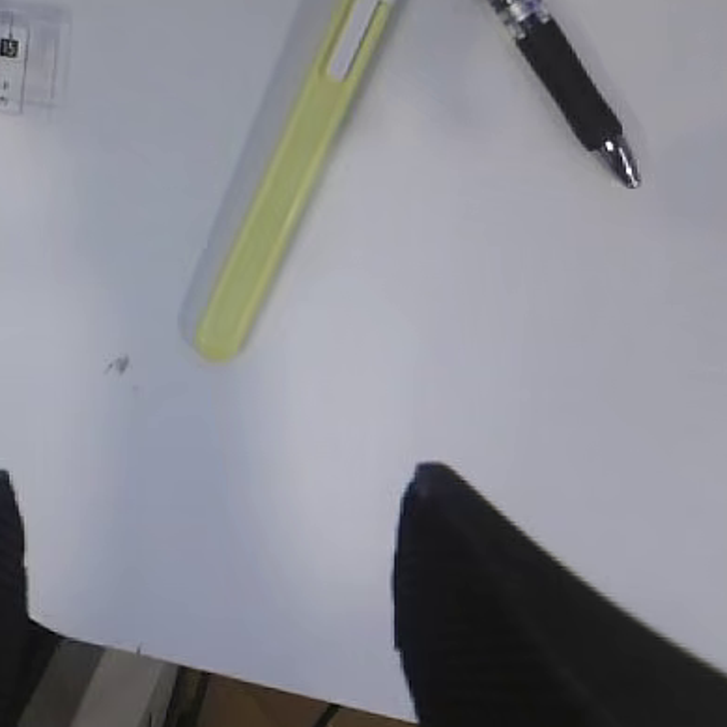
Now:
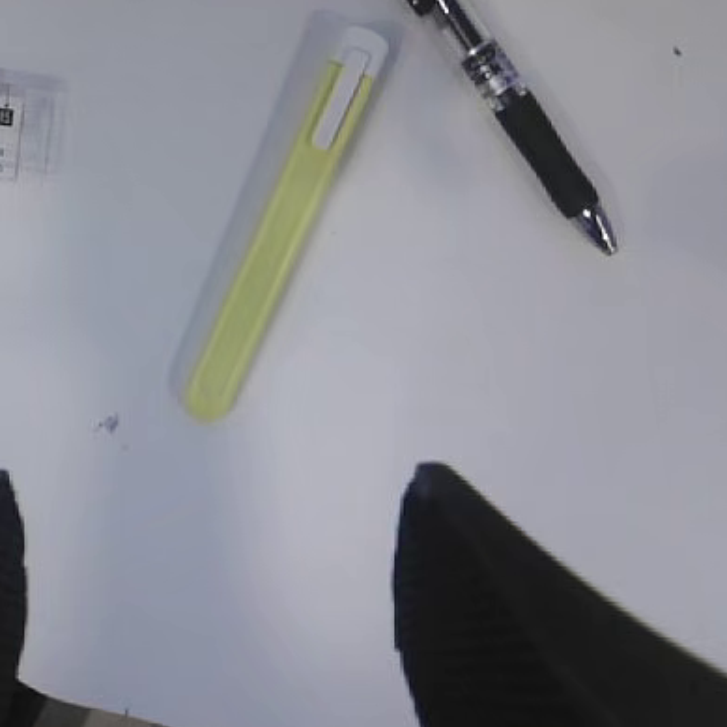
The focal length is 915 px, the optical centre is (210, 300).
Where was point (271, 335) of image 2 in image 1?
[283, 274]
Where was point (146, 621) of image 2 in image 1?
[157, 561]
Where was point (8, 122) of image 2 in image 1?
[12, 54]
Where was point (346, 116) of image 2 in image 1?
[362, 45]
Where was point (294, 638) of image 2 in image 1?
[305, 577]
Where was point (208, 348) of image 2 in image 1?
[218, 287]
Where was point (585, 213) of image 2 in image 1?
[608, 146]
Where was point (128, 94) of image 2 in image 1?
[135, 24]
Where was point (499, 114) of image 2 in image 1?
[521, 42]
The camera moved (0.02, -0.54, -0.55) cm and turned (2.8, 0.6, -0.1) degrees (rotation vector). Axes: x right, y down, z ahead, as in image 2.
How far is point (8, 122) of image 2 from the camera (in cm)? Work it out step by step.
Match in image 1: (12, 54)
Lens distortion: small
Corrected for the turn = (12, 54) rotated by (-2.8, -0.6, 0.1) degrees = (5, 101)
Shift in y = 101 - 122 = -21 px
Pixels from centre = 101 - 300 = -199 px
Depth = (focal length * move down - pixels from centre * move ahead) / shift = (915 * (-0.54) - (-199) * (-0.55)) / (-21) = (-494.1 - 109.45) / (-21) = -603.55 / (-21) = 28.7 cm
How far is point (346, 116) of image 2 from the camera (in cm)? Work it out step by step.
Match in image 1: (362, 45)
Lens distortion: small
Corrected for the turn = (362, 45) rotated by (-2.8, -0.6, 0.1) degrees = (351, 93)
Shift in y = 93 - 116 = -23 px
Pixels from centre = 93 - 300 = -207 px
Depth = (focal length * move down - pixels from centre * move ahead) / shift = (915 * (-0.54) - (-207) * (-0.55)) / (-23) = (-494.1 - 113.85) / (-23) = -607.95 / (-23) = 26.4 cm
